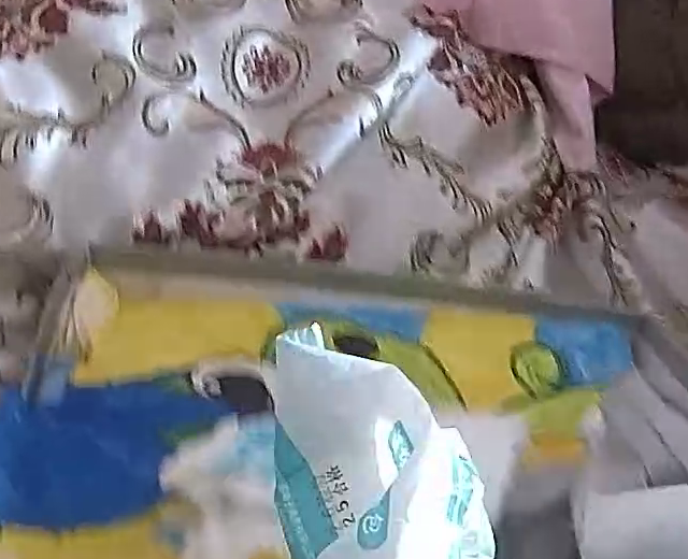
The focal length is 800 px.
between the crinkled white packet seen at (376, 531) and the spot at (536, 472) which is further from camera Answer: The spot at (536, 472)
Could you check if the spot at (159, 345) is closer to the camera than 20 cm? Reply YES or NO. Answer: NO
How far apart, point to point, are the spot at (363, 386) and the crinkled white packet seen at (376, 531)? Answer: About 2.9 cm
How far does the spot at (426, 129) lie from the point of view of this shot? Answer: About 57.8 cm
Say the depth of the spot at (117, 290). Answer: About 42.8 cm
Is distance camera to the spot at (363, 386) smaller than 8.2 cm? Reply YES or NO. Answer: NO
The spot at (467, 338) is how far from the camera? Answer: About 46.4 cm
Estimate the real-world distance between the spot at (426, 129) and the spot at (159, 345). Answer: About 26.9 cm
